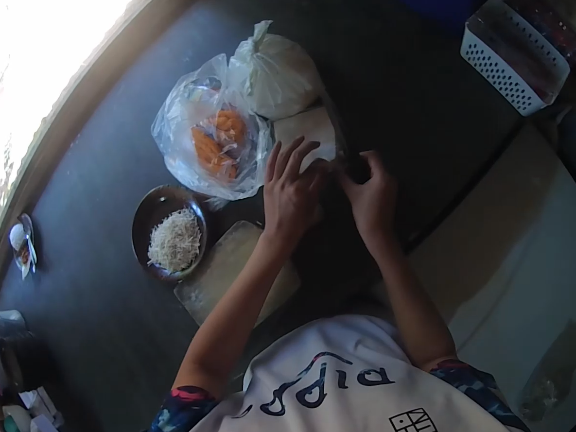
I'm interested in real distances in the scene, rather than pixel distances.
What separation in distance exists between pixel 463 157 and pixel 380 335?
32.6 cm

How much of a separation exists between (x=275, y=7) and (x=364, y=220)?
51.3 cm

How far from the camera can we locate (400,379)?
0.985ft

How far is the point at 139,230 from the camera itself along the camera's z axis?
0.571m

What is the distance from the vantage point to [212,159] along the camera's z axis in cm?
52.4

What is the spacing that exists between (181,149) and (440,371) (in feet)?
1.678

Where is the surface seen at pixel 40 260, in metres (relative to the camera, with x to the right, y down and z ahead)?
(-0.781, 0.148, 0.703)

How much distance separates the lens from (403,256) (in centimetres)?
42.8

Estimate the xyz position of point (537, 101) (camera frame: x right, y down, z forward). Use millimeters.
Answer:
(435, -192, 351)

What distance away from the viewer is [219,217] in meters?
0.545

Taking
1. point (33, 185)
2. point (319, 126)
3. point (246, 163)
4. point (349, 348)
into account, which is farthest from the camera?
point (33, 185)

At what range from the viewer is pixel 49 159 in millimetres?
694

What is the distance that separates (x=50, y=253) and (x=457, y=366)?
102.4 centimetres

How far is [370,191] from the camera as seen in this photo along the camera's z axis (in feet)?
1.361

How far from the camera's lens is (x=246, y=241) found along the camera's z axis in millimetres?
519

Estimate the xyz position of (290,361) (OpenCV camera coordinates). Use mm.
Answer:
(5, 206, 389)

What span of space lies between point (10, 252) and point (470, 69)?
1.453 meters

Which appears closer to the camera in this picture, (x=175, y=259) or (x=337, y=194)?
(x=337, y=194)

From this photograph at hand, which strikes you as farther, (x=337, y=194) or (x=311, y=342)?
(x=337, y=194)

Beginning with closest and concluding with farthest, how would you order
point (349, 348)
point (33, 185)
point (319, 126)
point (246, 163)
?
1. point (349, 348)
2. point (319, 126)
3. point (246, 163)
4. point (33, 185)

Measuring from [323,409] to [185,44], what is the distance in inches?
30.43

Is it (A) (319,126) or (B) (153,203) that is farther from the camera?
(B) (153,203)

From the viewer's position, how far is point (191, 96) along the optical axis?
21.32 inches
